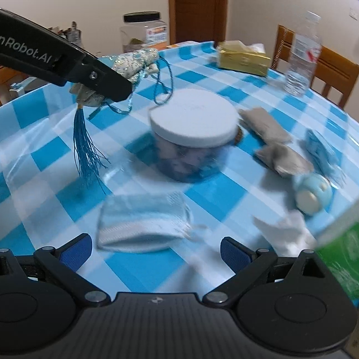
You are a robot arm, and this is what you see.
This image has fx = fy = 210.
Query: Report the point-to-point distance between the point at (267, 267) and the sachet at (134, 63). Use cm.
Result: Around 15.0 centimeters.
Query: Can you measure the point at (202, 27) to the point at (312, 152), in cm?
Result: Straight line: 205.9 centimeters.
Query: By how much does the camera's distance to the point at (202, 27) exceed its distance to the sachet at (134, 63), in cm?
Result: About 154.2 centimeters further away.
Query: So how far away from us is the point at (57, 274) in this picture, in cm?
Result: Estimated at 6.5 centimeters.
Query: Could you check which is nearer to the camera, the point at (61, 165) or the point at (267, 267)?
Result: Looks like the point at (267, 267).
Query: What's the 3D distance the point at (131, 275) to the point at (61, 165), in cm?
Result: I'd say 17.7 centimeters.
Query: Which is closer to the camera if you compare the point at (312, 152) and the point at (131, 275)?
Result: Looks like the point at (131, 275).
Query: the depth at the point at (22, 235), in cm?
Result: I'd say 17.8 centimeters.
